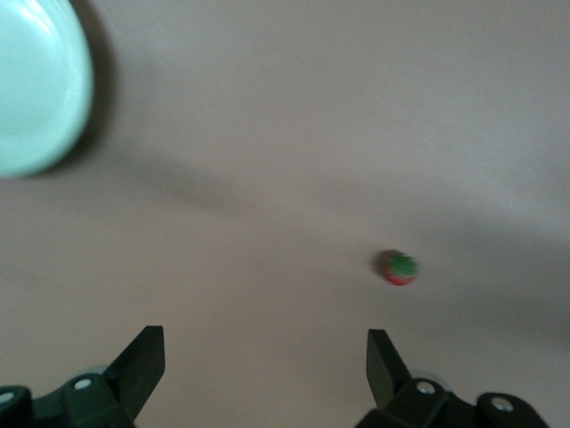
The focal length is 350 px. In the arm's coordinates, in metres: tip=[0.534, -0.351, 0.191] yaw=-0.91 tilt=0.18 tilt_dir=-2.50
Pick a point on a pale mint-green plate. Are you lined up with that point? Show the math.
Pale mint-green plate: at (46, 71)
Going straight down, the gripper lands at: (278, 229)
Offset right in the image: about -0.203 m
Offset up in the image: about 0.151 m
Image right, in the arm's axes = (cos(yaw), sin(yaw)) = (cos(-0.91), sin(-0.91)) = (0.614, -0.790)
Image up, in the arm's axes = (-sin(yaw), cos(yaw)) = (0.790, 0.614)
Move = offset right * image right + offset up * image up = -0.203 * (0.614, -0.790) + 0.151 * (0.790, 0.614) = (-0.005, 0.253) m
Target = tip + move = (0.534, -0.351) + (-0.005, 0.253) = (0.529, -0.098) m
Length of the move = sqrt((-0.005)^2 + 0.253^2) = 0.253 m
Lined up (within 0.02 m)? 0.253 >= 0.02, so no
